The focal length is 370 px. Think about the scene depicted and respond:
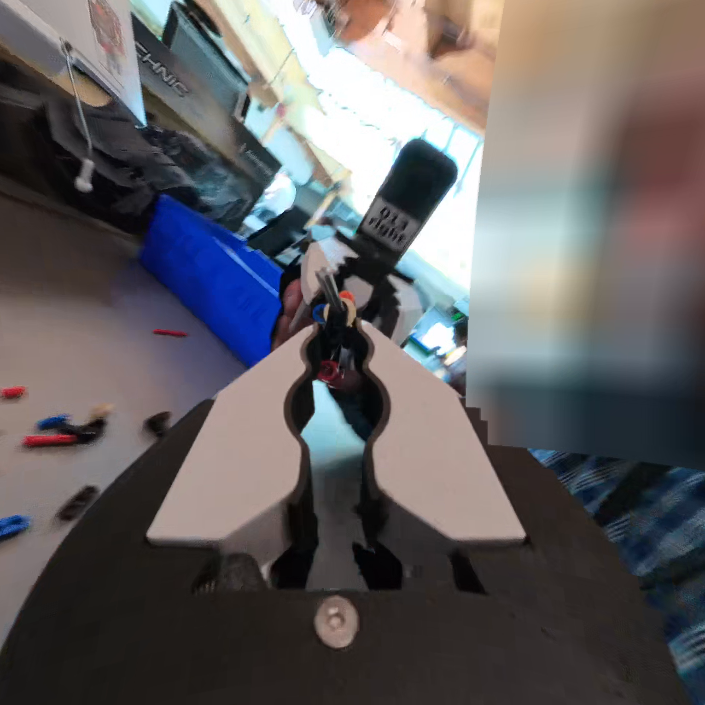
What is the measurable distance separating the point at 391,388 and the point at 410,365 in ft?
0.040

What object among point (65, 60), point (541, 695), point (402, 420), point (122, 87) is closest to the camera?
point (541, 695)

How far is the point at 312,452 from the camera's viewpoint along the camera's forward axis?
409 mm

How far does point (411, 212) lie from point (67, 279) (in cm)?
34.3

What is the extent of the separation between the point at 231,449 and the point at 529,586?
59 mm

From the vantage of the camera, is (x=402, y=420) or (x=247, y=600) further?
(x=402, y=420)

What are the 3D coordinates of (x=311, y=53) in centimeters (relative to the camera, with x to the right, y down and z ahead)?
(-48.0, -339.6, 437.1)

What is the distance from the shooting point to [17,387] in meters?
0.214

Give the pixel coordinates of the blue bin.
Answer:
[207, 266]

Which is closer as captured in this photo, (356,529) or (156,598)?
(156,598)

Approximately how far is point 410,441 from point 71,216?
2.067 feet

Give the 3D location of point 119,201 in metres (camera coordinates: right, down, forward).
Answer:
(-0.369, -0.234, 0.580)

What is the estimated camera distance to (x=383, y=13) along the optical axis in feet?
14.029

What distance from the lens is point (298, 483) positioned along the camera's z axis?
71 mm

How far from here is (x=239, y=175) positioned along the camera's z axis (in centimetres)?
68.1

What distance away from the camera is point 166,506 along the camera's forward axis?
0.066 m

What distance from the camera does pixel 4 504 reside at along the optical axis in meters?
0.164

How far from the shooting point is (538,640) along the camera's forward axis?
47 mm
